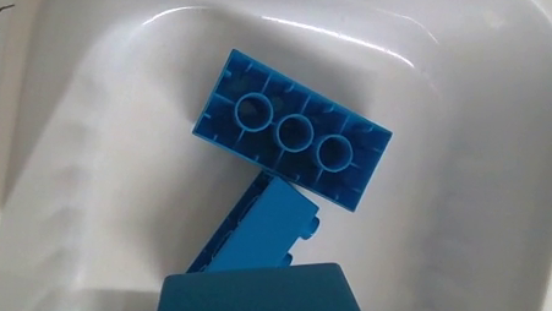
The distance between the lens and the blue brick at <261, 115> is 7 inches.
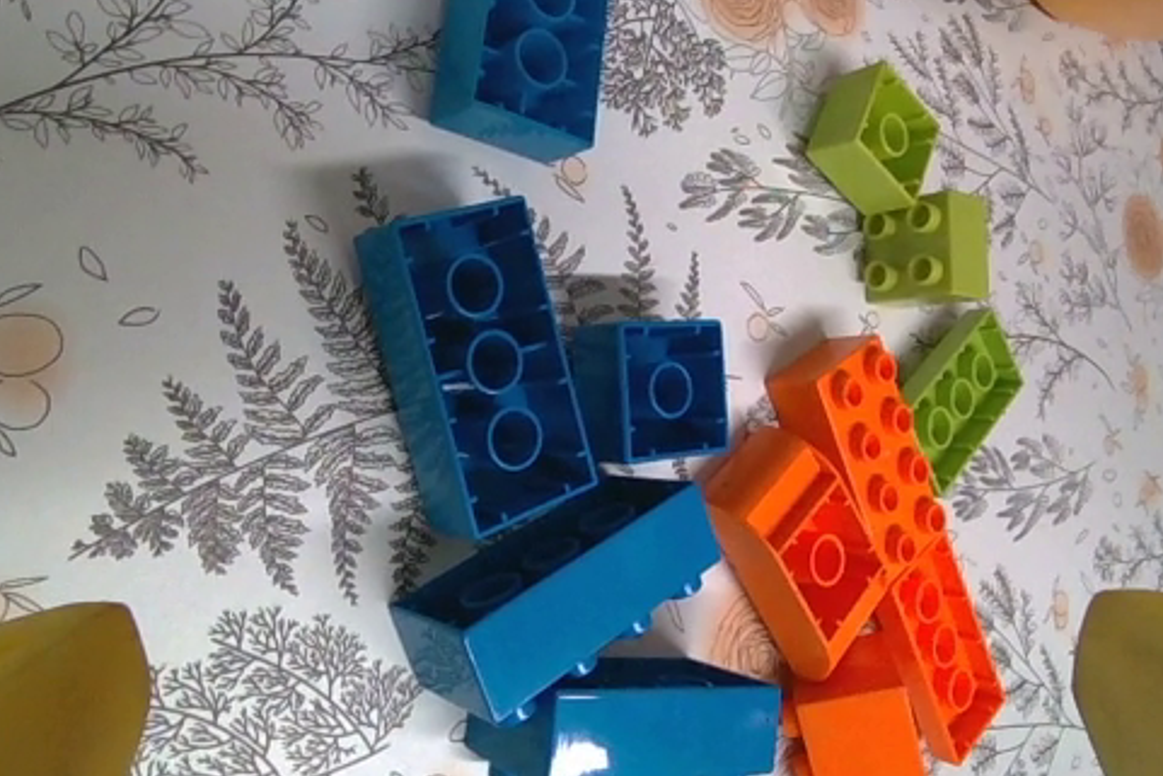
The distance between the lens and the blue brick at <458, 298> is 8 inches.
